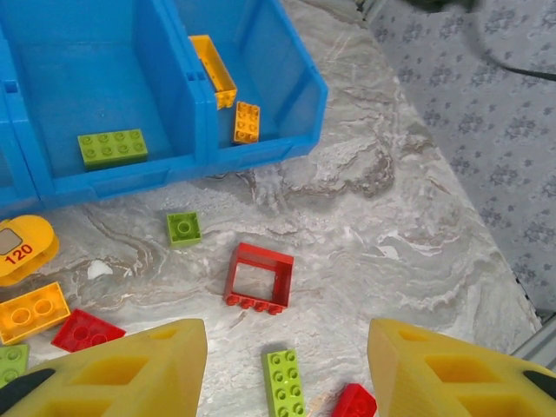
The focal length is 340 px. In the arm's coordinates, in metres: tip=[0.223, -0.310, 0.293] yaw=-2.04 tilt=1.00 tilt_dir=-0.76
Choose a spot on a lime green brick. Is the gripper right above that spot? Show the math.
Lime green brick: at (184, 230)
Going straight down, the gripper lands at: (167, 374)
Error right in the picture ≈ -0.005 m, after correcting for the viewing angle (in raw pixels, the point is right of the landing spot)
Error up in the picture ≈ 0.140 m
Picture right, in the arm's axes = (cos(yaw), sin(yaw)) = (cos(-2.04), sin(-2.04)) = (-0.452, -0.892)
Picture up, in the arm's axes = (-sin(yaw), cos(yaw)) = (0.892, -0.452)
Move = error right * picture right + error up * picture up = -0.005 * (-0.452, -0.892) + 0.140 * (0.892, -0.452) = (0.127, -0.059) m
New position = tip + move = (0.223, -0.310) + (0.127, -0.059) = (0.350, -0.369) m
Distance to move = sqrt(0.127^2 + (-0.059)^2) = 0.140 m
Lined up (within 0.02 m)? 0.140 >= 0.02, so no
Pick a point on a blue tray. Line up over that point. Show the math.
Blue tray: at (89, 65)
Going straight down, the gripper lands at: (167, 374)
Error right in the picture ≈ -0.147 m
Error up in the picture ≈ 0.335 m
Picture right, in the arm's axes = (cos(yaw), sin(yaw)) = (cos(-2.04), sin(-2.04)) = (-0.452, -0.892)
Picture up, in the arm's axes = (-sin(yaw), cos(yaw)) = (0.892, -0.452)
Move = error right * picture right + error up * picture up = -0.147 * (-0.452, -0.892) + 0.335 * (0.892, -0.452) = (0.365, -0.020) m
New position = tip + move = (0.223, -0.310) + (0.365, -0.020) = (0.588, -0.330) m
Distance to move = sqrt(0.365^2 + (-0.020)^2) = 0.366 m
Lined up before moving (within 0.02 m)? 0.366 >= 0.02, so no
